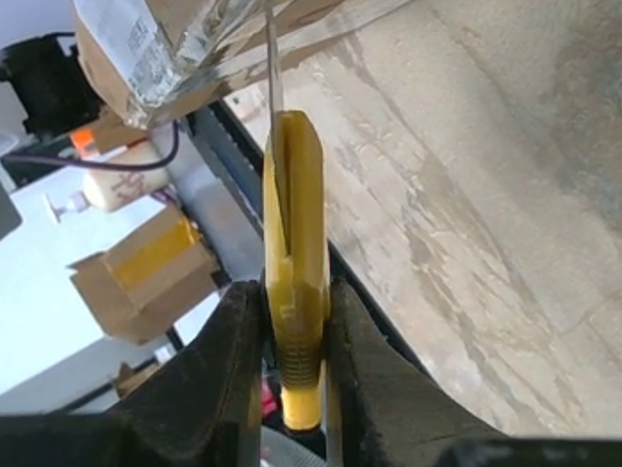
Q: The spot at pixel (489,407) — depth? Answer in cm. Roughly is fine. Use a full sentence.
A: From where the picture was taken, the spot at pixel (489,407) is about 32 cm away.
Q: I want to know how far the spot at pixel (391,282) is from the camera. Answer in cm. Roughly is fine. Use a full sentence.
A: From the viewpoint of this photo, the spot at pixel (391,282) is 36 cm away.
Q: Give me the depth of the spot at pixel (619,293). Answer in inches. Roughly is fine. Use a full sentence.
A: The range from the camera to the spot at pixel (619,293) is 7 in.
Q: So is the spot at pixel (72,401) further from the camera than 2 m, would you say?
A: Yes
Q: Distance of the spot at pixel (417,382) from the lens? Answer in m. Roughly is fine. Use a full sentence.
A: The camera sees the spot at pixel (417,382) at a depth of 0.09 m.
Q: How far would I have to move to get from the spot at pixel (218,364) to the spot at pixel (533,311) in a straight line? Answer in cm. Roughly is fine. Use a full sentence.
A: The spot at pixel (533,311) lies at a distance from the spot at pixel (218,364) of about 15 cm.
